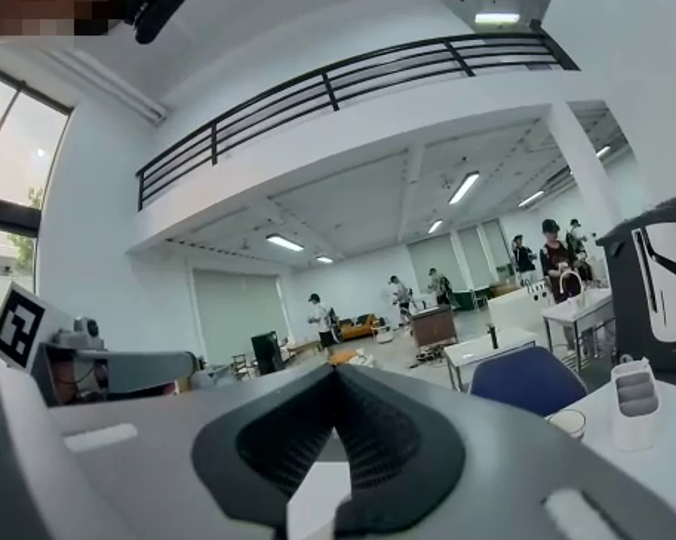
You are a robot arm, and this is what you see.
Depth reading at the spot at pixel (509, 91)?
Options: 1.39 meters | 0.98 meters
1.39 meters
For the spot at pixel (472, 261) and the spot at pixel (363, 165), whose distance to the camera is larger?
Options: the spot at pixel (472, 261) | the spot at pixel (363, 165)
the spot at pixel (472, 261)
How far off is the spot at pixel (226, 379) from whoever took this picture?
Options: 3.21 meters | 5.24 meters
3.21 meters
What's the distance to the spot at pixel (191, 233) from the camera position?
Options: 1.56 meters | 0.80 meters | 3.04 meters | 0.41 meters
3.04 meters
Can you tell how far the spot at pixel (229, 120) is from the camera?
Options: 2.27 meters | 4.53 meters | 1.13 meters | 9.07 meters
2.27 meters
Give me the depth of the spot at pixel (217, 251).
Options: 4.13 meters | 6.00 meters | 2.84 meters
4.13 meters
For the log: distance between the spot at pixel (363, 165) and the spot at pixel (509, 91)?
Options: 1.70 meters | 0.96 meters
1.70 meters
